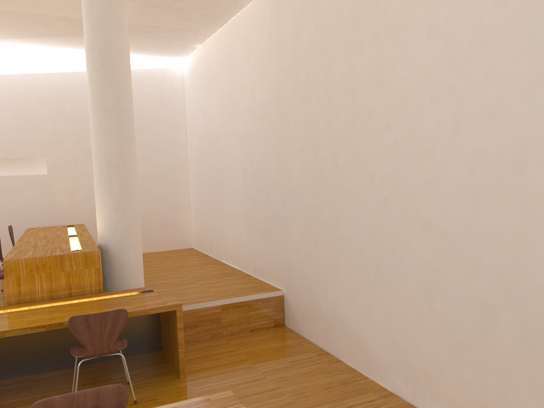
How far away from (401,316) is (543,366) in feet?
3.40

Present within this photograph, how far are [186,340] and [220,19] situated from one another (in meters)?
3.81

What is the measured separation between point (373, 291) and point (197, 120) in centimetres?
486

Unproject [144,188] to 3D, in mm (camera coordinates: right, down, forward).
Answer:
(-2142, -254, 7899)

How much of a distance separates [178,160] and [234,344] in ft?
14.4

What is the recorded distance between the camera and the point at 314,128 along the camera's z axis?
13.5 feet

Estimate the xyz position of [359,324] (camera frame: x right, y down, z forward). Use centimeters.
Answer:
(68, 95, 368)

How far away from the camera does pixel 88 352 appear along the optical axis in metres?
3.24

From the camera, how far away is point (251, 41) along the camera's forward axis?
5279 millimetres

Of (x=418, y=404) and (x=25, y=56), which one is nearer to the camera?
(x=418, y=404)

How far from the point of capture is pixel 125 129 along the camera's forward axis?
184 inches

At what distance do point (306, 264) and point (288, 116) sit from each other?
1.43 meters

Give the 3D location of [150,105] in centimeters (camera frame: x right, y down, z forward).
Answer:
(-203, -165, 789)

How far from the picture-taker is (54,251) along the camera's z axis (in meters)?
4.27

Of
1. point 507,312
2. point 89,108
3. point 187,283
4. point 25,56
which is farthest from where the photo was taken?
point 25,56

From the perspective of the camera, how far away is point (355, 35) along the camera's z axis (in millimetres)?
3485

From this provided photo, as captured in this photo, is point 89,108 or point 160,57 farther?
point 160,57

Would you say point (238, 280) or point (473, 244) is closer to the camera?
point (473, 244)

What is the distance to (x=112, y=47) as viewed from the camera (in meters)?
4.57

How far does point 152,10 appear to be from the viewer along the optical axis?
5441mm

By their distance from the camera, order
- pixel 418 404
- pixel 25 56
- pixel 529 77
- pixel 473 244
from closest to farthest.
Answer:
pixel 529 77
pixel 473 244
pixel 418 404
pixel 25 56

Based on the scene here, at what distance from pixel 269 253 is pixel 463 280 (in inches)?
109

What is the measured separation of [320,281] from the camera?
165 inches
